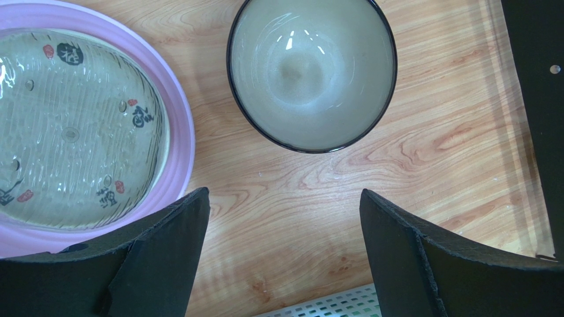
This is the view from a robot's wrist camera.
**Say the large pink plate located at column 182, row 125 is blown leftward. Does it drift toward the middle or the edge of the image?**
The edge

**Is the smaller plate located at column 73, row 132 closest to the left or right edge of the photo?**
Left

